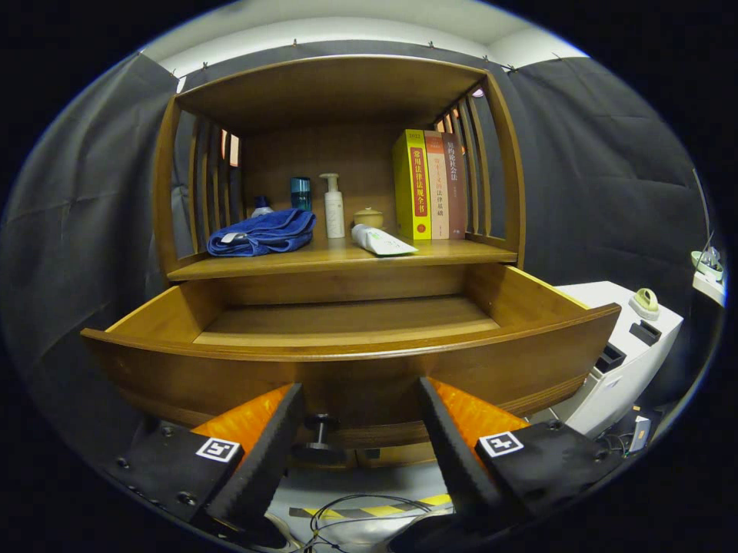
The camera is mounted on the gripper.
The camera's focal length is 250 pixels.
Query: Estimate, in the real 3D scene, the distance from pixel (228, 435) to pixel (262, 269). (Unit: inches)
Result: 11.8in
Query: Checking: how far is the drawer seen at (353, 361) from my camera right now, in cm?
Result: 13.4cm
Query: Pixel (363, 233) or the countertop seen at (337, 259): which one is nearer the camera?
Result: the countertop seen at (337, 259)
